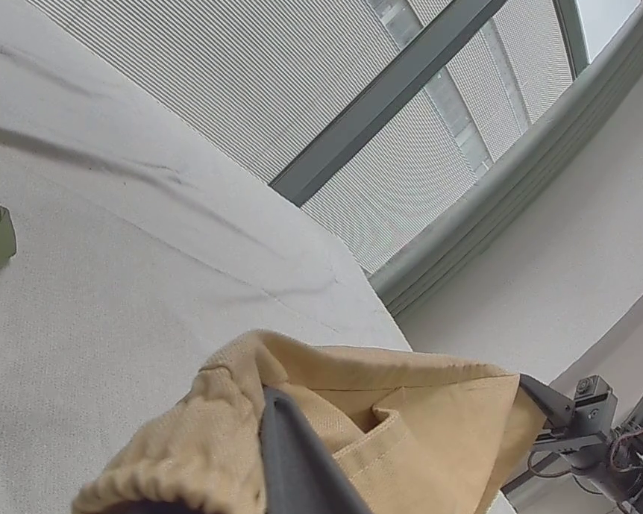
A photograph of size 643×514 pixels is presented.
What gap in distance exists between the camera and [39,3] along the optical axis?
71.0 cm

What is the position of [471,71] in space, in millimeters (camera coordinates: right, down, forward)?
(657, -744, 1479)

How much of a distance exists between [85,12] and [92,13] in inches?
0.87

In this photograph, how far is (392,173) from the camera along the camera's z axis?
163.0 cm

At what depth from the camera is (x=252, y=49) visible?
112.3 cm

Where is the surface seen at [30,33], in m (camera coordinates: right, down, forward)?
(-0.565, -0.432, 0.533)

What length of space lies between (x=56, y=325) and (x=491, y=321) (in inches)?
79.23

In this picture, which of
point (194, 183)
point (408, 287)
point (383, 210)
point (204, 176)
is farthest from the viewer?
point (408, 287)

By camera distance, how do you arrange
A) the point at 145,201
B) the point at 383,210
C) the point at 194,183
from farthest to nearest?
1. the point at 383,210
2. the point at 194,183
3. the point at 145,201

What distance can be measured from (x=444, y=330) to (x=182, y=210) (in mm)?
1741

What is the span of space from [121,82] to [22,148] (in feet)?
1.95

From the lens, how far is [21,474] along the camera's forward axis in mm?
183

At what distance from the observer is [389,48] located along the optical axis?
1364mm

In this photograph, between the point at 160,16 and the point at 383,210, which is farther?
the point at 383,210

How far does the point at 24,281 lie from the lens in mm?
268

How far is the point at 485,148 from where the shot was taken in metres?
1.81

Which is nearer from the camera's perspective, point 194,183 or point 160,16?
point 194,183

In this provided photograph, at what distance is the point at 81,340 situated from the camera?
29.1 centimetres

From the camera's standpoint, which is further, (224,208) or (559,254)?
(559,254)

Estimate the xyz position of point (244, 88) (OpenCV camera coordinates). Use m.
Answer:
(-0.249, -0.569, 1.201)

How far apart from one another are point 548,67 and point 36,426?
226.6 centimetres

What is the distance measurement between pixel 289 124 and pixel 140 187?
0.95 m

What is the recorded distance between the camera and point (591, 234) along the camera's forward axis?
182.3 centimetres
